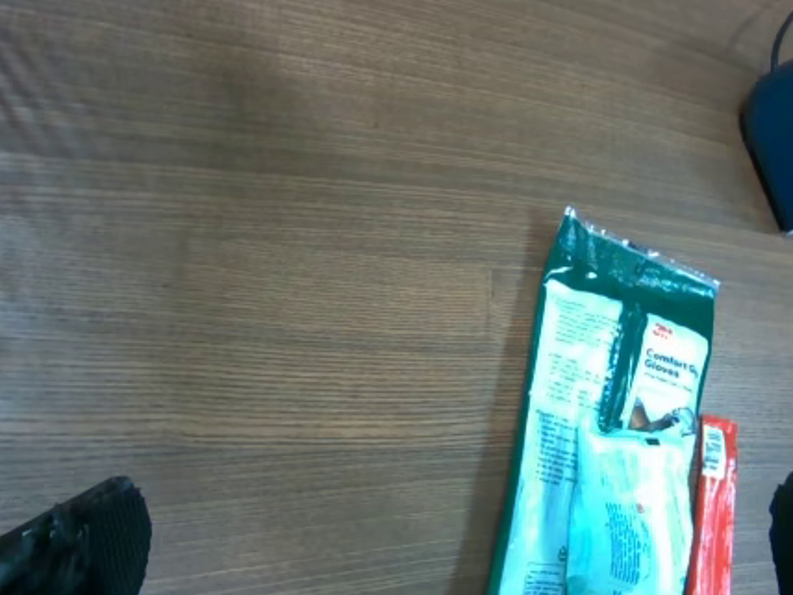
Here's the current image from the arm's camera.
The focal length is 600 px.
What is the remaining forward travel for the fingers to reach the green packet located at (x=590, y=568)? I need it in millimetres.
147 millimeters.
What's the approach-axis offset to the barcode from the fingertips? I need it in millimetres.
244 millimeters.
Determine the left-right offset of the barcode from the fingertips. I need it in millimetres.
Right: 164 millimeters.
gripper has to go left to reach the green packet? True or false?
False.
